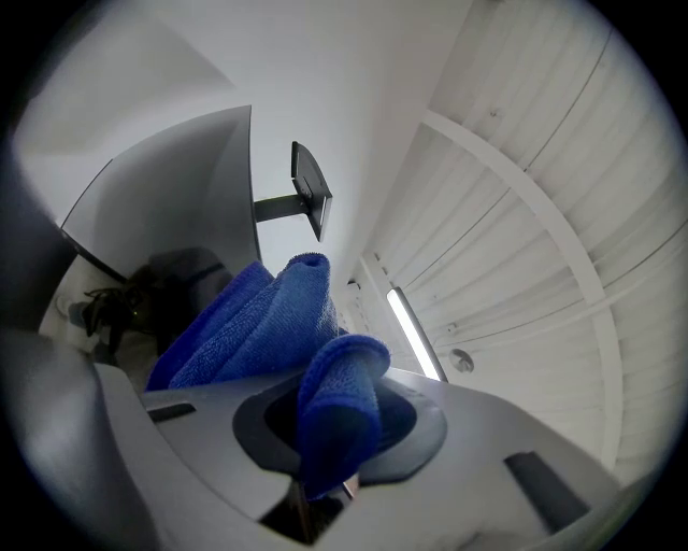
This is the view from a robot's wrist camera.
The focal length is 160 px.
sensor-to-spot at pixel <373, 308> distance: 270.3 centimetres
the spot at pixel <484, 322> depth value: 100.7 centimetres
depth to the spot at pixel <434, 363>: 106.3 centimetres
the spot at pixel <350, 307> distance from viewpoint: 337.8 centimetres
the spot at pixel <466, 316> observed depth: 116.2 centimetres
